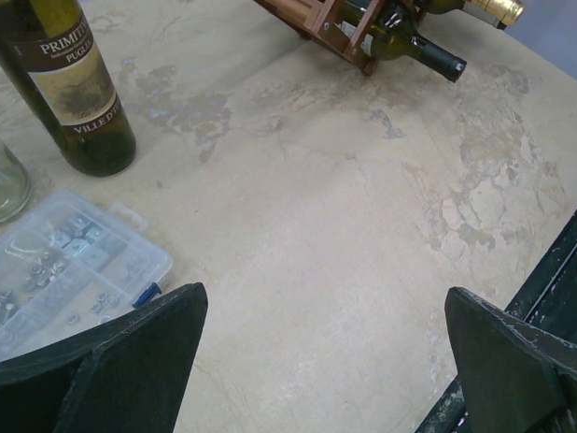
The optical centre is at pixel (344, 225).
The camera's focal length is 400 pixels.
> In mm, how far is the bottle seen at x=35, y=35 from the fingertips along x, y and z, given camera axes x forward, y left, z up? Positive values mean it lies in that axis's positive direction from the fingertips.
[149, 223, 167]
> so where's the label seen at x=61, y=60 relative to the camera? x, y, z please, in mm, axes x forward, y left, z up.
[318, 227, 132]
